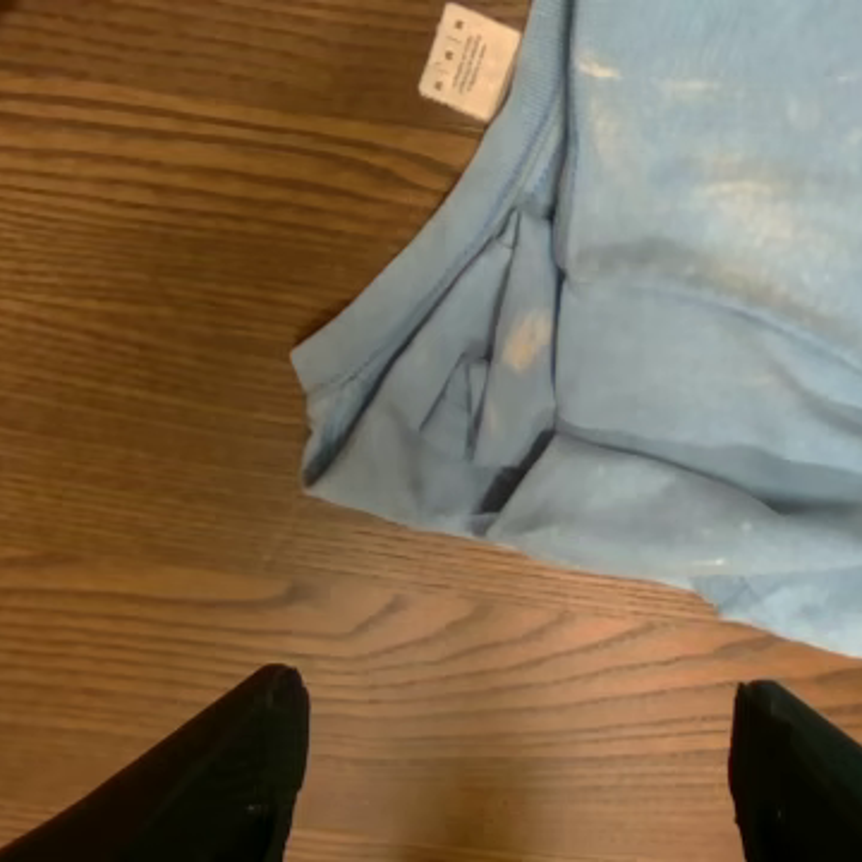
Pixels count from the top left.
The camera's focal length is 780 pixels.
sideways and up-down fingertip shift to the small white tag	Left by 1.7 centimetres; up by 6.6 centimetres
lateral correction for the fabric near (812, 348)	Right by 9.5 centimetres
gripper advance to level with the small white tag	18.1 centimetres
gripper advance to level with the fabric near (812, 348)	17.3 centimetres
